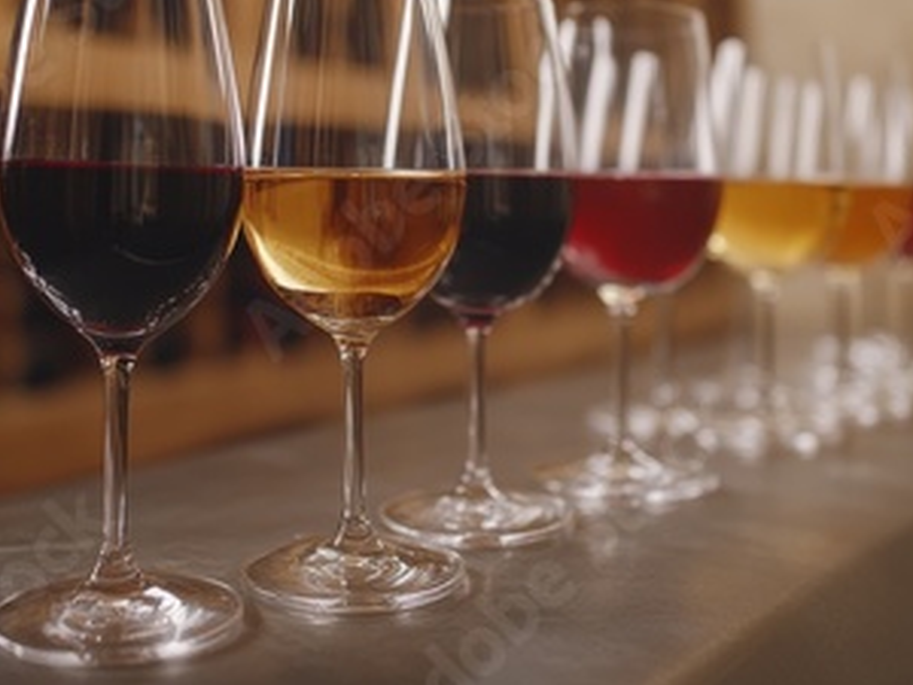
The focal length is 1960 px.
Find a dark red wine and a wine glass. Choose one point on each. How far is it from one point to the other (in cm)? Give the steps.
Dark red wine: at (120, 238), depth ≈ 55.9 cm
Wine glass: at (117, 226), depth ≈ 55.8 cm
Difference across the image ≈ 0.4 cm
Depth difference = 55.9 - 55.8 = 0.1 cm
Total distance = √(difference across the image² + depth difference²) = √(0.4² + 0.1²) = 0.4 cm
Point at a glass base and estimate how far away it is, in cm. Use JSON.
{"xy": [117, 622], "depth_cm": 52.5}
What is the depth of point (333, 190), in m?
0.599
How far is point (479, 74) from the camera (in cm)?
70.9
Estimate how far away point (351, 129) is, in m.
0.594
